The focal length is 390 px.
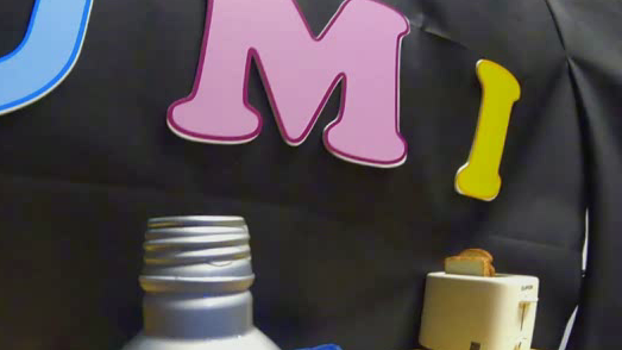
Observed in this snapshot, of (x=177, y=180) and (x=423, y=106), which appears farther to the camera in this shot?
(x=423, y=106)

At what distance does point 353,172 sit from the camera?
54.2 centimetres

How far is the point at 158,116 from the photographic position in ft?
1.345

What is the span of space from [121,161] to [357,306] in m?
0.427

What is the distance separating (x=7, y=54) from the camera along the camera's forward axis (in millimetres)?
316

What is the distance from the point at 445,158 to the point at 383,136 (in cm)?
15.1

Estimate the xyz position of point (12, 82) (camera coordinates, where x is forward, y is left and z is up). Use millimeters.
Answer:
(321, 319, 138)

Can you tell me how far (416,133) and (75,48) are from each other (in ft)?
1.644

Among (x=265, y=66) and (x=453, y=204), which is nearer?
(x=265, y=66)

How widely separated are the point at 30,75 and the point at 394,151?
0.502 meters

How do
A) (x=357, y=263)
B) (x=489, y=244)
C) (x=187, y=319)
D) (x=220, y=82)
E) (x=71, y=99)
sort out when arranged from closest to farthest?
1. (x=187, y=319)
2. (x=71, y=99)
3. (x=220, y=82)
4. (x=357, y=263)
5. (x=489, y=244)

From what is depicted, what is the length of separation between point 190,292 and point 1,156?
1.324 feet

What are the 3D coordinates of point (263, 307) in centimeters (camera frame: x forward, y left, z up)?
(48.9, 6.0, -20.6)

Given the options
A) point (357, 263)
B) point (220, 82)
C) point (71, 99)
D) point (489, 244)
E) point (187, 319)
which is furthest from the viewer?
point (489, 244)

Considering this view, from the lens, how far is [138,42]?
0.394 meters

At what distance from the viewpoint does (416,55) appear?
599 millimetres

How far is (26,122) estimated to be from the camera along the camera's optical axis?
0.335 m

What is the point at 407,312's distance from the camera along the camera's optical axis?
0.631 m

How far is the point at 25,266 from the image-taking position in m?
0.336

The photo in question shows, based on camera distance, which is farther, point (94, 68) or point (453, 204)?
point (453, 204)

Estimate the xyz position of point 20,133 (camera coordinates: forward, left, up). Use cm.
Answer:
(33.2, 31.4, 6.8)

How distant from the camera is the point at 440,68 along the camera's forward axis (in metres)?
0.628

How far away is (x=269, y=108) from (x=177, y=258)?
0.415 metres
